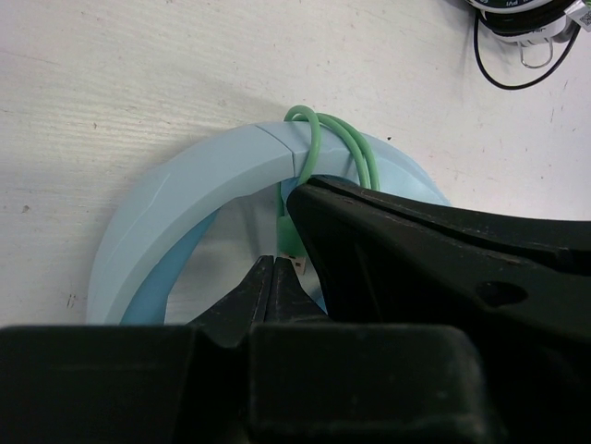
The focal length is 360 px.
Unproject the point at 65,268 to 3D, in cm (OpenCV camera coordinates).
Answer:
(-10.2, 2.0, 16.4)

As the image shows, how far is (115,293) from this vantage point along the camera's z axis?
0.388 feet

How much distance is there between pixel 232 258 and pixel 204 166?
0.299 feet

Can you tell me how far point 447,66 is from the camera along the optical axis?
0.29m

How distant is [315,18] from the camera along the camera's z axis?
218 millimetres

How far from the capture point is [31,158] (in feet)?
0.50

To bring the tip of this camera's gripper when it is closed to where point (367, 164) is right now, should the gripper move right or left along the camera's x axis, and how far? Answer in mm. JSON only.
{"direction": "right", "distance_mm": 36}

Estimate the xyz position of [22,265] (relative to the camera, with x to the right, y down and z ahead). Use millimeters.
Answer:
(-115, 17, 155)

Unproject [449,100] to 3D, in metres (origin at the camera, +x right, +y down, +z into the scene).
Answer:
(0.133, -0.104, 0.298)

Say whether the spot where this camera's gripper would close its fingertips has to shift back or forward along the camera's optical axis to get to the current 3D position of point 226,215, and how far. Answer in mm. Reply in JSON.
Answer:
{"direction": "forward", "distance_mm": 55}

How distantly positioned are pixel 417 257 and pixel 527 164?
1.264ft

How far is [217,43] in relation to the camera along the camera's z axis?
188mm

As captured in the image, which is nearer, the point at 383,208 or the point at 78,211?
the point at 383,208

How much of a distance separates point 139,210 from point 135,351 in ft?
0.33

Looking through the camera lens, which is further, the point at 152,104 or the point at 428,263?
the point at 152,104

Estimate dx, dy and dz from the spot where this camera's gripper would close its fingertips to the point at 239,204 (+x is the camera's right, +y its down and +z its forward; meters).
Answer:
(-0.023, -0.029, 0.058)

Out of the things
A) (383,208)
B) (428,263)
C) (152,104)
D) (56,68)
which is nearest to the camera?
(428,263)

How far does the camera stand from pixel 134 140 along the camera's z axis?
0.567 feet

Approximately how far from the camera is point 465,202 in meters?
0.33

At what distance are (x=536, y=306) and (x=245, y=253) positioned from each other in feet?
0.55

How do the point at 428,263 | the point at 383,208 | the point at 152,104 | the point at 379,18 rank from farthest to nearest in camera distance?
the point at 379,18
the point at 152,104
the point at 383,208
the point at 428,263

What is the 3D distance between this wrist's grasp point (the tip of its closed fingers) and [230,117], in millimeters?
93

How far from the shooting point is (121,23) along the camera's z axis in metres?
0.16

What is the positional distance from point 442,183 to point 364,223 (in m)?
0.24

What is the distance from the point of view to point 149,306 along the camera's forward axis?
12.6 cm

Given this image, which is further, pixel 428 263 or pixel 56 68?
pixel 56 68
